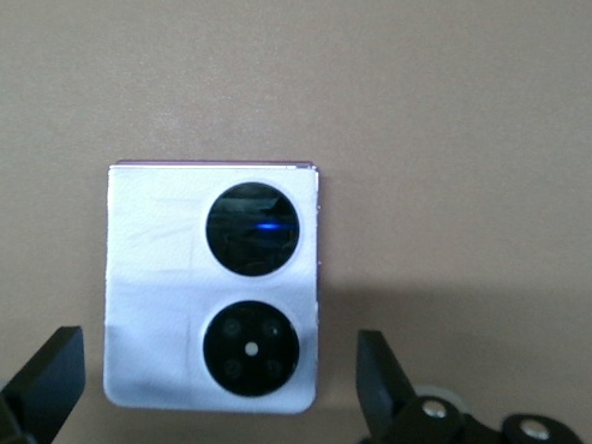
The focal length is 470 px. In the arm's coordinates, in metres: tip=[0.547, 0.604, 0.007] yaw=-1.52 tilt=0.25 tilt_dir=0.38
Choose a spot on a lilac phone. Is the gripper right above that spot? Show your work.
Lilac phone: pixel (213, 287)
Where the gripper would land: (224, 341)
Offset right in the picture: about -0.001 m
Offset up in the picture: about 0.021 m
Picture right, in the arm's axes = (cos(yaw), sin(yaw)) = (cos(-1.52), sin(-1.52)) = (0.051, -0.999)
Picture up, in the arm's axes = (-sin(yaw), cos(yaw)) = (0.999, 0.051)
Move = offset right * picture right + offset up * picture up = -0.001 * (0.051, -0.999) + 0.021 * (0.999, 0.051) = (0.021, 0.002) m
Goal = tip + move = (0.547, 0.604) + (0.021, 0.002) = (0.568, 0.606) m
Length of the move = sqrt(0.021^2 + 0.002^2) = 0.021 m
Lined up (within 0.02 m)? 0.021 >= 0.02, so no
